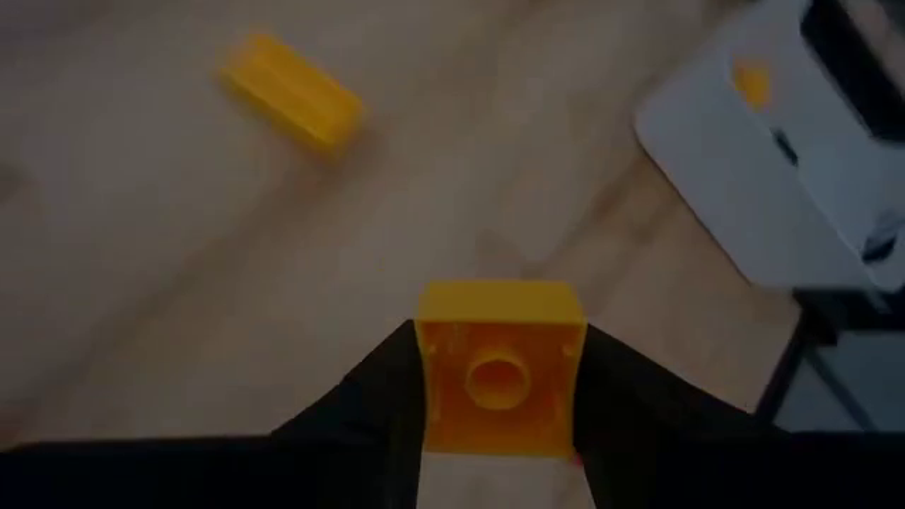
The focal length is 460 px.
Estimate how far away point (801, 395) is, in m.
0.36
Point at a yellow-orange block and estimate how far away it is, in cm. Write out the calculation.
Position in the image: (501, 330)
Opposite edges: (498, 453), (502, 282)
Apparent span = √((502 − 498)² + (453 − 282)²) = 171 px
Real span ≈ 3.4 cm
Distance = focal length × real span / apparent span = 460 × 3.4 / 171 = 9.1 cm
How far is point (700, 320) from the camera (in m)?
0.33
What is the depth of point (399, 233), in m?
0.26
